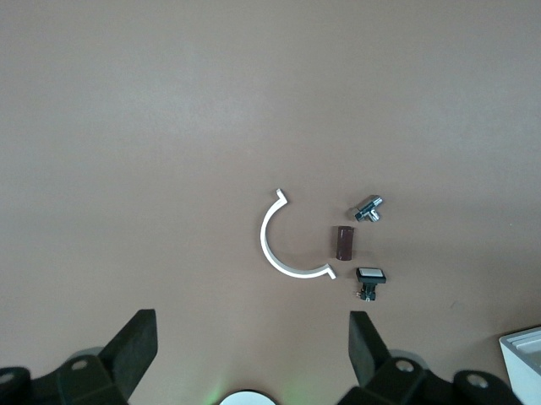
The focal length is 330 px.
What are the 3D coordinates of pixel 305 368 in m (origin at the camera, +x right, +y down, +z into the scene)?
(0.068, 0.343, 0.688)

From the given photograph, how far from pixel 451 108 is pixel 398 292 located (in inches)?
14.07

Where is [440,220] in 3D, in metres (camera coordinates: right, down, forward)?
(0.315, 0.027, 0.613)

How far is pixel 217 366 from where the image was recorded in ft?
2.300

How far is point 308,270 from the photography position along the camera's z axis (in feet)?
2.122

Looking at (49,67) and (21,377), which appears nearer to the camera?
(21,377)

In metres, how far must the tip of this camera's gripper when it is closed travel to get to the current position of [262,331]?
0.551

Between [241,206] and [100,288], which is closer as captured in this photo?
[241,206]

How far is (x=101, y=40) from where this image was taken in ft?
1.939

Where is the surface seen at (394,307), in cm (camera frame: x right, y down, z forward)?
(24.2, 20.3, 65.1)

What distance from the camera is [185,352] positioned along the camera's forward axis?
69.9 centimetres

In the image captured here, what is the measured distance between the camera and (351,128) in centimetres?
59.2

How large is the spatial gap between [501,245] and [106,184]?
0.771 m

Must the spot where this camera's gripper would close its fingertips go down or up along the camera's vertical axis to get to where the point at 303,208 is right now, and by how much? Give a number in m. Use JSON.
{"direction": "up", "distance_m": 0.057}

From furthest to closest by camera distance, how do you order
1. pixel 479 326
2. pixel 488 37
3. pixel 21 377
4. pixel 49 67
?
pixel 479 326 > pixel 49 67 > pixel 488 37 > pixel 21 377

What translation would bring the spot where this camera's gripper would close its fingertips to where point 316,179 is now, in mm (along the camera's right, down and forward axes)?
(91, -112, 449)

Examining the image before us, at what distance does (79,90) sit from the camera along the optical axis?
610mm

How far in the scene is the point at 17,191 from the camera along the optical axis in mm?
655

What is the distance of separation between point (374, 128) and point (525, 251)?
37.0 centimetres

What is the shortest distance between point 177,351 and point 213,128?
1.561ft

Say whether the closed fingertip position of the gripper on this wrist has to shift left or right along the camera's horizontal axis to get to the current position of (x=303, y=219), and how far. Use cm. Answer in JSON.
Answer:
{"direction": "right", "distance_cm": 6.8}

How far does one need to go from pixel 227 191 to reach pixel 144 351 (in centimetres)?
49.8

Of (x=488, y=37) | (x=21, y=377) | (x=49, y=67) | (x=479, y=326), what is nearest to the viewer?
(x=21, y=377)

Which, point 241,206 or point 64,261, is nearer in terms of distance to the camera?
point 241,206

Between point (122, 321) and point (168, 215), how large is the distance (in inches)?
10.33

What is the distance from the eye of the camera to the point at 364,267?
639mm

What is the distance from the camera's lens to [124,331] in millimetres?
131
